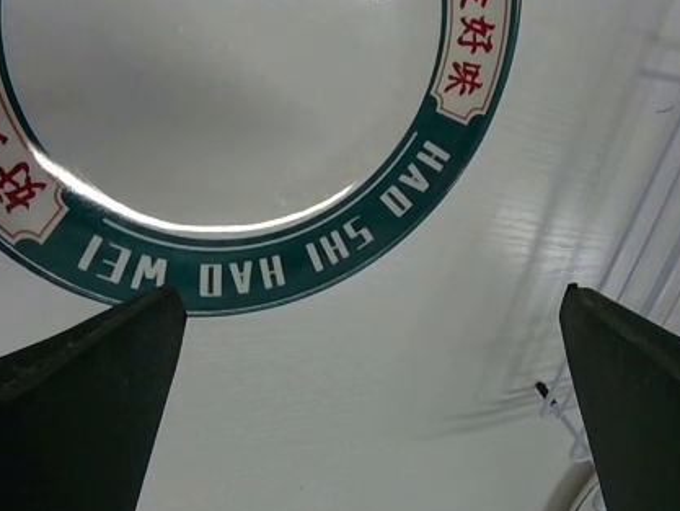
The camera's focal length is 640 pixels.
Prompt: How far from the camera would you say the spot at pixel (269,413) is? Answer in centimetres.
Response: From the lens, the spot at pixel (269,413) is about 28.4 centimetres away.

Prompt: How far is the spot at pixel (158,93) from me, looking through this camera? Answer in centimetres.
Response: The camera sees the spot at pixel (158,93) at a depth of 18.6 centimetres.

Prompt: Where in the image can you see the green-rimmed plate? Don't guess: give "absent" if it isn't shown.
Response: (245,39)

